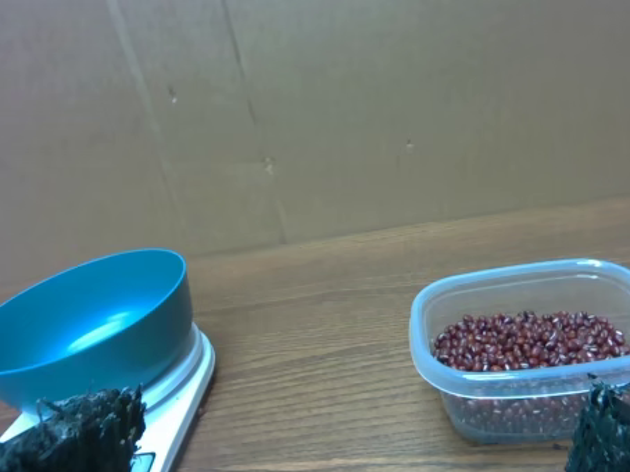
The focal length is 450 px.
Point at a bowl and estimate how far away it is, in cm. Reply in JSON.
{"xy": [509, 407], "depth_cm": 25.6}
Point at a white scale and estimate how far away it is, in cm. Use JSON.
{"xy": [174, 394], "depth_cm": 35.2}
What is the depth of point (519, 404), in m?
0.253
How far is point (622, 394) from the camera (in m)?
0.242
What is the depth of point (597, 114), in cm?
55.3
